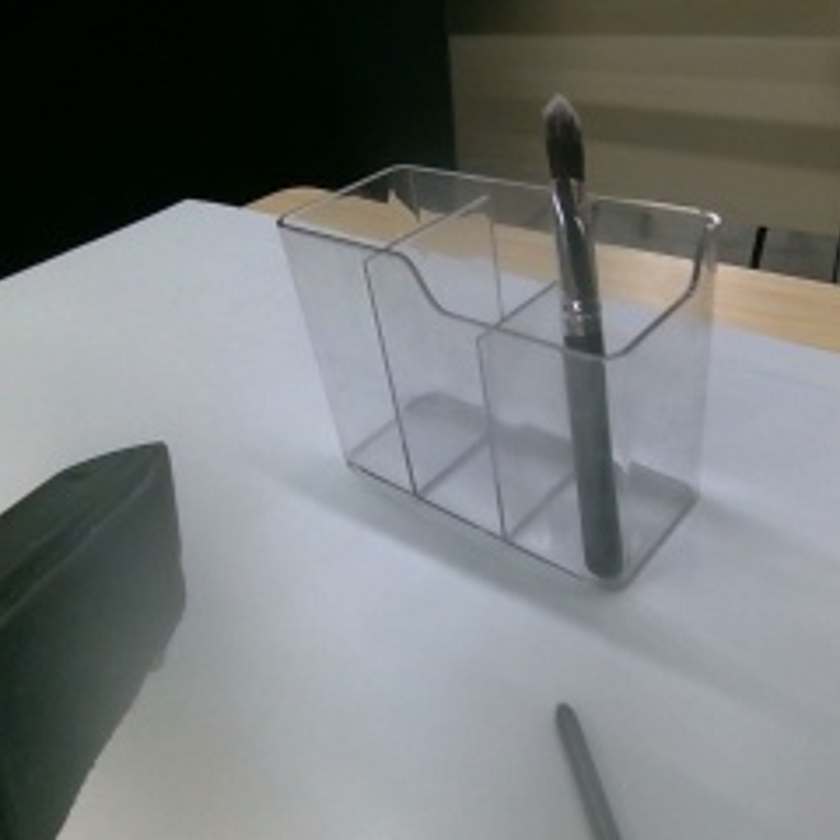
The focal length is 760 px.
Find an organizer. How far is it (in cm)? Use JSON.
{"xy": [505, 372], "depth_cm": 20.5}
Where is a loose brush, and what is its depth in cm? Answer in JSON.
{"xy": [593, 782], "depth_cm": 18.1}
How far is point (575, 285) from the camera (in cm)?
22.1
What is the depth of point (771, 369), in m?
0.31
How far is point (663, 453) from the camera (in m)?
0.22
